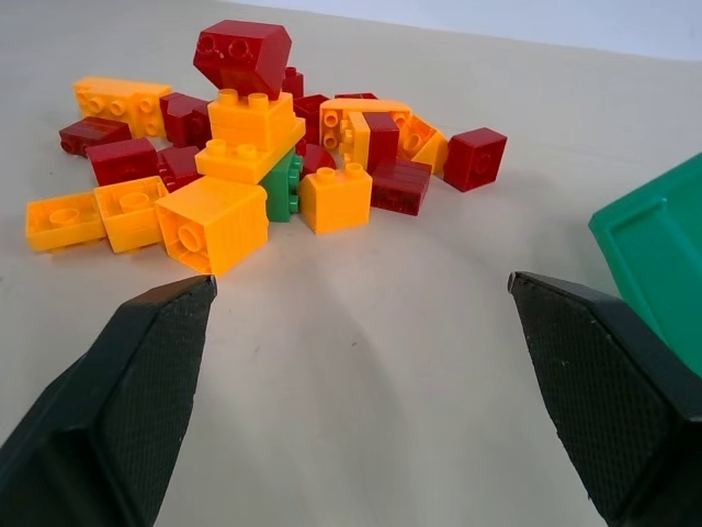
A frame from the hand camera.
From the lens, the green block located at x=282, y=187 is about 8.4 inches away.
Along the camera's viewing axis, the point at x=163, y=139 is 11.1 inches out.
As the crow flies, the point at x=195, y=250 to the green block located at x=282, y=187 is 2.1 inches.
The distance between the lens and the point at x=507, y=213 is 9.9 inches.
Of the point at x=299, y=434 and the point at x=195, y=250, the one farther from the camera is the point at x=195, y=250.
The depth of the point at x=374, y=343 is 6.9 inches.
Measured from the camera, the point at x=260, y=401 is 6.0 inches away.
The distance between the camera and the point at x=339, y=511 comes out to 5.0 inches.
